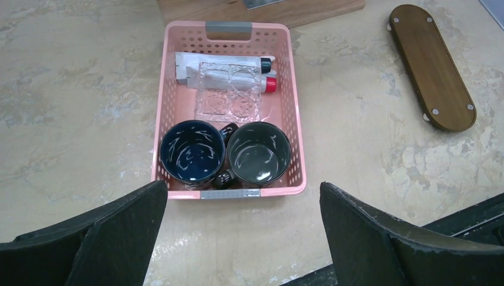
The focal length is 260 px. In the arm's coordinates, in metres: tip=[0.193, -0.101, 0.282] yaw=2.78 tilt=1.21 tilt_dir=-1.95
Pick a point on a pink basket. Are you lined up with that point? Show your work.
Pink basket: at (186, 39)
Spot straight below the gripper: (238, 223)
Gap right in the image ≈ -0.102 m
Gap up in the image ≈ 0.307 m
Image right, in the arm's axes = (cos(yaw), sin(yaw)) = (cos(2.78), sin(2.78)) = (-0.935, 0.354)
Image up, in the arm's axes = (-sin(yaw), cos(yaw)) = (-0.354, -0.935)
Move = gap right × image right + gap up × image up = -0.102 × (-0.935, 0.354) + 0.307 × (-0.354, -0.935) = (-0.013, -0.323) m
New position = tip + move = (0.193, -0.101) + (-0.013, -0.323) = (0.180, -0.424) m
Distance to move = √((-0.013)² + (-0.323)²) = 0.323 m
Lined up (within 0.02 m)? 0.323 ≥ 0.02, so no
